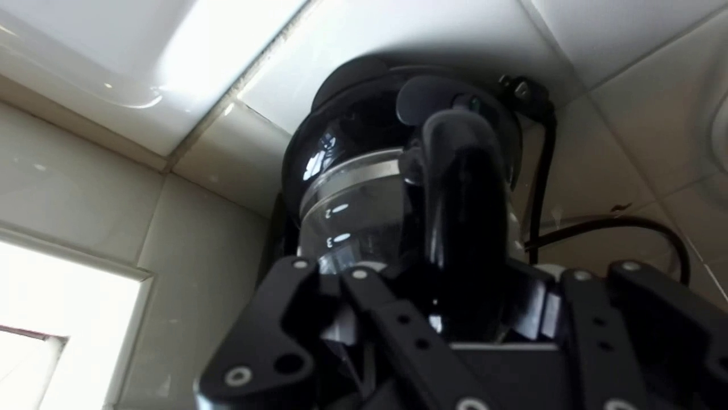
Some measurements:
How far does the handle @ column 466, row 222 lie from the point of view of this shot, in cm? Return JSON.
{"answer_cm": 13.2}
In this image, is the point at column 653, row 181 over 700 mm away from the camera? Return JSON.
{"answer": false}
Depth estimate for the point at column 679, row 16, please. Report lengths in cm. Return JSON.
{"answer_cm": 22.5}
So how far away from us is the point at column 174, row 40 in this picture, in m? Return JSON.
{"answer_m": 0.230}
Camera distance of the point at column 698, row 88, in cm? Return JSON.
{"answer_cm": 26.2}
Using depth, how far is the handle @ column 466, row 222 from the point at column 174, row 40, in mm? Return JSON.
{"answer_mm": 194}
